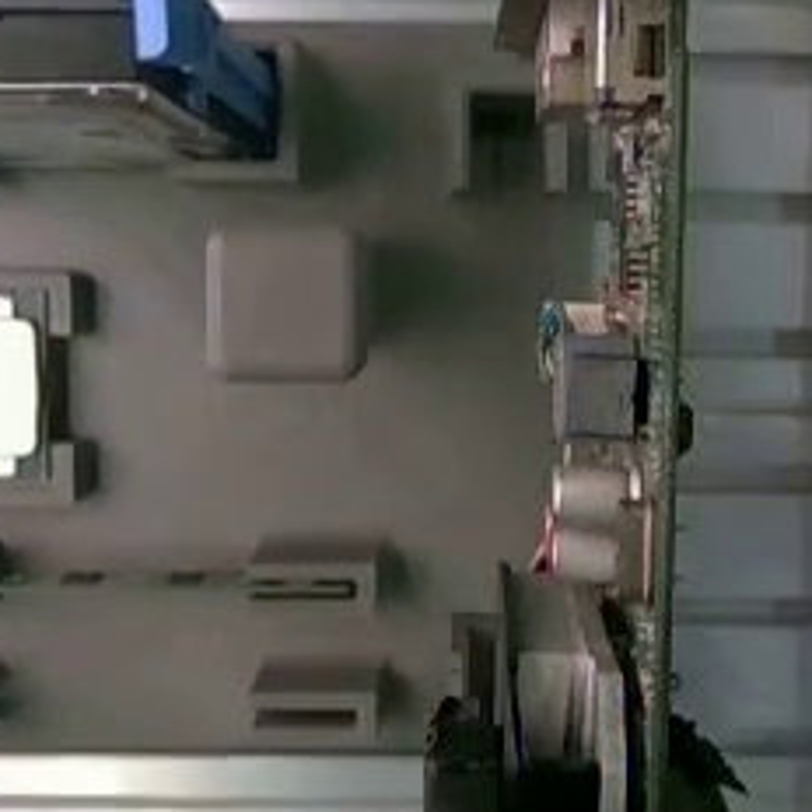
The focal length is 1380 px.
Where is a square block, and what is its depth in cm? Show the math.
Position in the image: (285, 295)
Edges: (208, 302), (362, 302)
Span in the image = 362 - 208 = 154 px
Actual span: about 2.8 cm
Depth = focal length * actual span / span in the image = 1380 * 2.8 / 154 = 25.1 cm
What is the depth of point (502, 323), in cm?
39.8
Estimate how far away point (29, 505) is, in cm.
38.6
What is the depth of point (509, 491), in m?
0.401
